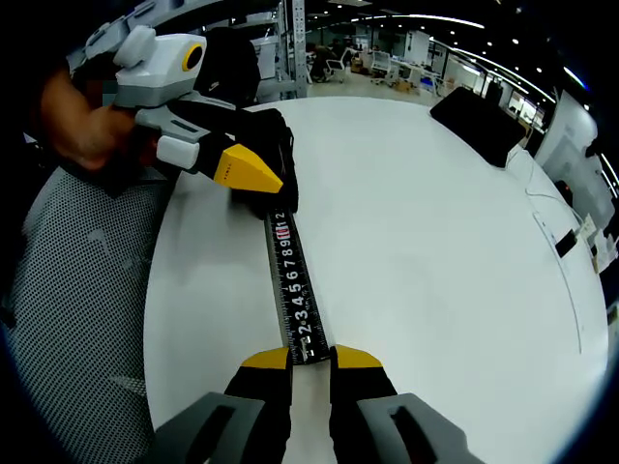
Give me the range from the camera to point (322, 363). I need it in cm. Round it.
12
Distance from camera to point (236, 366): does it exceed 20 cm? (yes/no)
No
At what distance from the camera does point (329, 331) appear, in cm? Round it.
13
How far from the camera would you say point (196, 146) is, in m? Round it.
0.11
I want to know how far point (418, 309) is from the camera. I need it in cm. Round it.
13
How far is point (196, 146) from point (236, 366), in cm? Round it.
15
